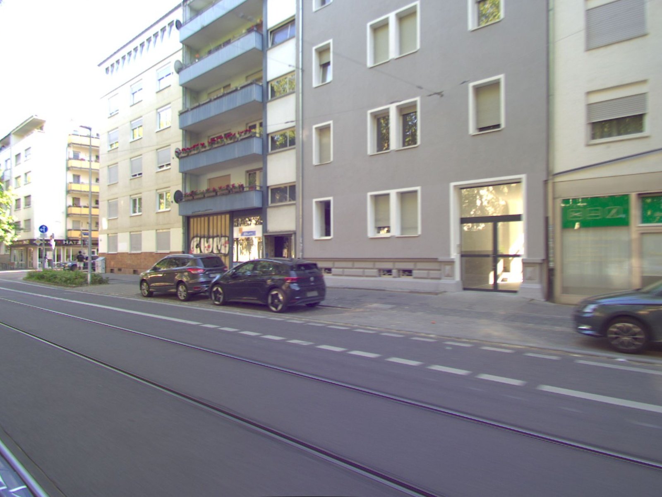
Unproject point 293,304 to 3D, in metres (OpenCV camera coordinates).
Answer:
(-1.08, 1.55, 11.69)

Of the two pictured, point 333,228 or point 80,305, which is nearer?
point 80,305

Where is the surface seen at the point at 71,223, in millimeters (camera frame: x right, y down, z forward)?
(-31548, -3017, 48650)

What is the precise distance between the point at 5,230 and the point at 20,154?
41.8 feet

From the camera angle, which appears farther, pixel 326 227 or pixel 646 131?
pixel 326 227

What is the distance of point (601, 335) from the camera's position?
7.16m

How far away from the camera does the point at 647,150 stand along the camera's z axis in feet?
38.3

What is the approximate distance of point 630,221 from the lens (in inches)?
471

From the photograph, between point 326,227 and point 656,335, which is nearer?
point 656,335

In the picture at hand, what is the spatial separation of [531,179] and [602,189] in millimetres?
1859

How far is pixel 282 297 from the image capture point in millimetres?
11801

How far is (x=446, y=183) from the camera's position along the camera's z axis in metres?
15.0

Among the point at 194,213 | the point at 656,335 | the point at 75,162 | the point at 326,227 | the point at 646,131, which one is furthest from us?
the point at 75,162

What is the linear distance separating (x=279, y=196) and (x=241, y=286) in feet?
33.1

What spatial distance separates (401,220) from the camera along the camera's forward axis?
54.2 ft

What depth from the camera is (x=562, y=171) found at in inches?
509

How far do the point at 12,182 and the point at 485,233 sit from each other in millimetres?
58791

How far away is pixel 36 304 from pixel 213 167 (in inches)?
480

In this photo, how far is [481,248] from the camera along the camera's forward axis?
16998 millimetres

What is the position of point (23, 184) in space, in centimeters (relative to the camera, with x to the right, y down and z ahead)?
(-3734, -760, 4835)

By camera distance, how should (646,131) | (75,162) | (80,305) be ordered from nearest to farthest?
(646,131) → (80,305) → (75,162)

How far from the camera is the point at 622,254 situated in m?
12.1

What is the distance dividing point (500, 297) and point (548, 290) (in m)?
1.40
